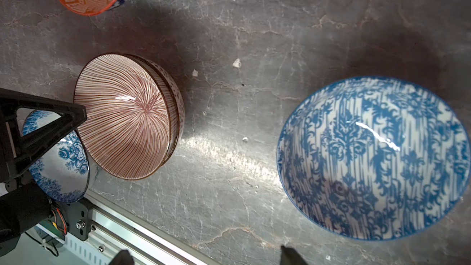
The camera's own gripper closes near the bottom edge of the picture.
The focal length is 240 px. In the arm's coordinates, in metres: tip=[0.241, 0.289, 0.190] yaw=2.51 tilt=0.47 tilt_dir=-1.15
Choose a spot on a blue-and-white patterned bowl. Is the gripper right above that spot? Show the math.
Blue-and-white patterned bowl: pixel (374, 150)
Where the gripper would land: (272, 138)
Error right in the picture ≈ 0.087 m
Error up in the picture ≈ 0.003 m
Picture right, in the arm's axes = (cos(yaw), sin(yaw)) = (cos(2.51), sin(2.51)) = (-0.807, 0.590)
Picture up, in the arm's axes = (-sin(yaw), cos(yaw)) = (-0.590, -0.807)
Move = error right * picture right + error up * picture up = 0.087 * (-0.807, 0.590) + 0.003 * (-0.590, -0.807) = (-0.072, 0.049) m
Goal = tip + move = (0.241, 0.289) + (-0.072, 0.049) = (0.169, 0.338) m
Distance to move = sqrt((-0.072)^2 + 0.049^2) = 0.087 m
Lined up (within 0.02 m)? 0.087 >= 0.02, so no
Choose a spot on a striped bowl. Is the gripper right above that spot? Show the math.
Striped bowl: pixel (129, 94)
Where the gripper would land: (272, 138)
Error right in the picture ≈ -0.150 m
Error up in the picture ≈ 0.038 m
Picture right, in the arm's axes = (cos(yaw), sin(yaw)) = (cos(2.51), sin(2.51)) = (-0.807, 0.590)
Picture up, in the arm's axes = (-sin(yaw), cos(yaw)) = (-0.590, -0.807)
Move = error right * picture right + error up * picture up = -0.150 * (-0.807, 0.590) + 0.038 * (-0.590, -0.807) = (0.099, -0.119) m
Goal = tip + move = (0.241, 0.289) + (0.099, -0.119) = (0.340, 0.170) m
Distance to move = sqrt(0.099^2 + (-0.119)^2) = 0.155 m
Lined up (within 0.02 m)? 0.155 >= 0.02, so no
